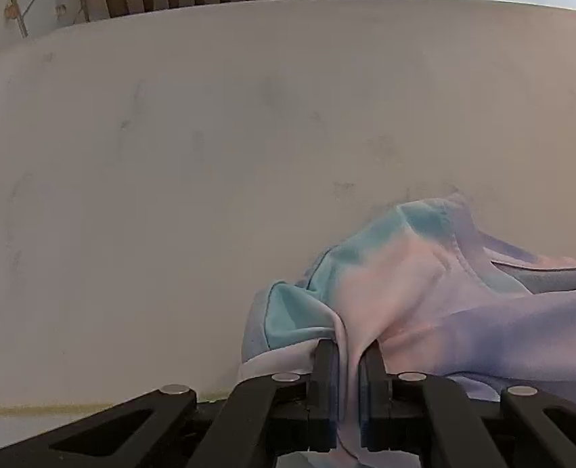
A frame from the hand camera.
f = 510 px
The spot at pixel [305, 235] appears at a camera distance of 23.7 centimeters.
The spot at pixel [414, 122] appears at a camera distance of 28.3 centimeters.
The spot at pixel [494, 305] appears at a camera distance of 15.8 centimeters.
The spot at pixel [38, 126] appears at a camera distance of 29.3 centimeters.
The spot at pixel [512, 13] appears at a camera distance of 36.8 centimeters.
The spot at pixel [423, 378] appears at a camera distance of 10.1 centimeters.
